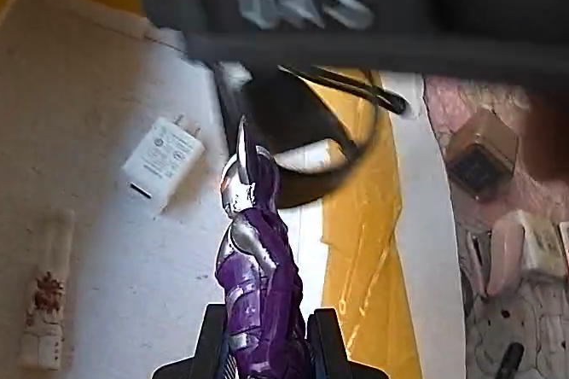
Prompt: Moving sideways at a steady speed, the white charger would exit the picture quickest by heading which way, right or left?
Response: Left.

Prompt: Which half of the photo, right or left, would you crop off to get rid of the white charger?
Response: Left.

